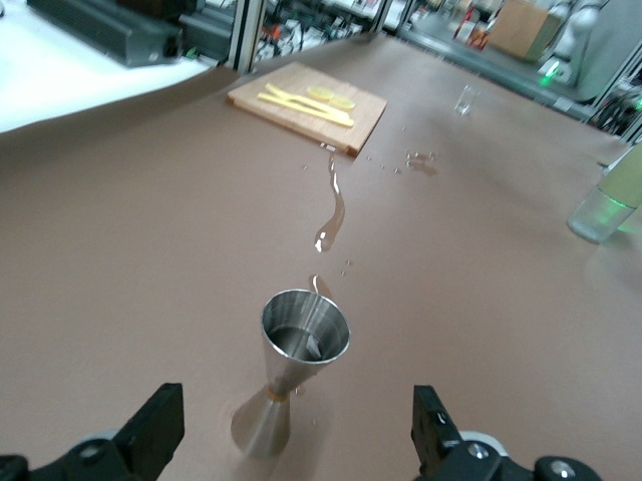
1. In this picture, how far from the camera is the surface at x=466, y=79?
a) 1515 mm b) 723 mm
a
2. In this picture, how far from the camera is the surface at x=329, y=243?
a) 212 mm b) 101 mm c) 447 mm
c
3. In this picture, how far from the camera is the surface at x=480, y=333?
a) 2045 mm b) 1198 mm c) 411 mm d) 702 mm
c
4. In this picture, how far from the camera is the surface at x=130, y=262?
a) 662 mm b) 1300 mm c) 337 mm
c
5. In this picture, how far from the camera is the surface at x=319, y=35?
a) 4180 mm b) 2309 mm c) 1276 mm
c
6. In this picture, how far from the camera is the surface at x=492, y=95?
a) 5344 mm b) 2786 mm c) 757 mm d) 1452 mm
d
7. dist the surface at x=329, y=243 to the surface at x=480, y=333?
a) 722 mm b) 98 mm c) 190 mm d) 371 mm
c
